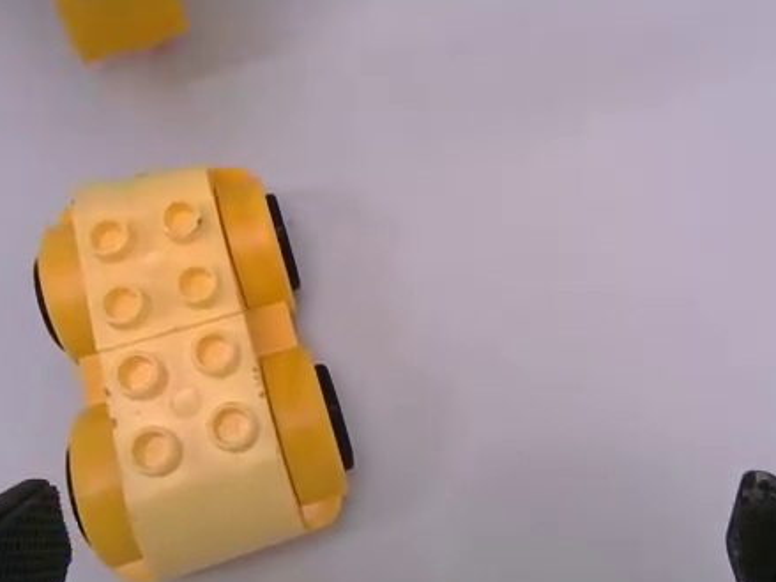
<question>How far is the yellow assembly at [209, 455] from my fingertips in centimeters?</question>
<answer>5.9 cm</answer>
